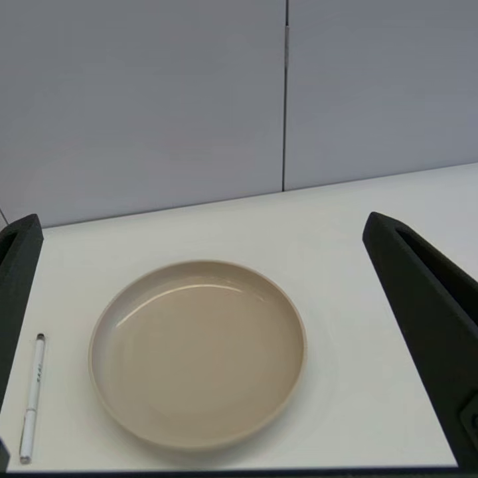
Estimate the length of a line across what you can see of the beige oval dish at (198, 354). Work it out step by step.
Physical span ~ 20.9 cm
Edge pixels: (89, 355), (305, 355)
Span in pixels = 305 - 89 = 216 px
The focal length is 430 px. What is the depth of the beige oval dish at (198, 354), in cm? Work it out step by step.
Depth = focal length * physical span / span in pixels = 430 * 20.9 / 216 = 41.6 cm
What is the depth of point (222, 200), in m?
0.63
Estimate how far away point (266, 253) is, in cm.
53.6
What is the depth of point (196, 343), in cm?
44.7
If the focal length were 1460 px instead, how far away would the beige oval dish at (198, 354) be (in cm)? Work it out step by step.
Depth = focal length * physical span / span in pixels = 1460 * 20.9 / 216 = 141.3 cm
